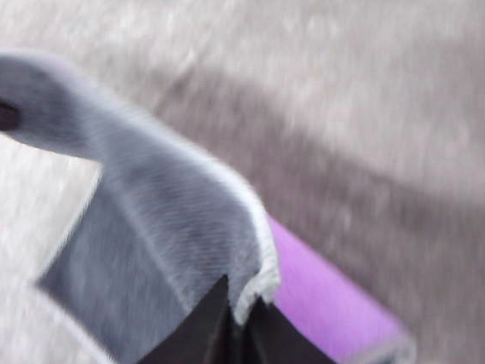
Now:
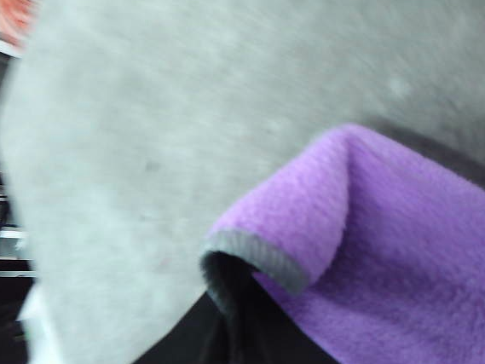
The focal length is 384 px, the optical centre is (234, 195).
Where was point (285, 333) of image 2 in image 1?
on the gripper
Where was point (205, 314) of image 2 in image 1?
on the gripper
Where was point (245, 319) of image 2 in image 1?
on the gripper
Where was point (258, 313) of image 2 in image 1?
on the gripper
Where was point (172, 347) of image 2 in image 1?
on the gripper
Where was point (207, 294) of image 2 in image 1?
on the gripper
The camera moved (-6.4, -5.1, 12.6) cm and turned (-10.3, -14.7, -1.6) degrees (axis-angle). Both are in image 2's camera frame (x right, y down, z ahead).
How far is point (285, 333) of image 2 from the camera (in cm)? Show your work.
Match in image 1: it moves with the camera, so can't triangulate
Depth by eye ≈ 8.6 cm
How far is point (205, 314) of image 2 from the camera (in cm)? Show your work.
Match in image 1: it moves with the camera, so can't triangulate
Depth by eye ≈ 9.6 cm
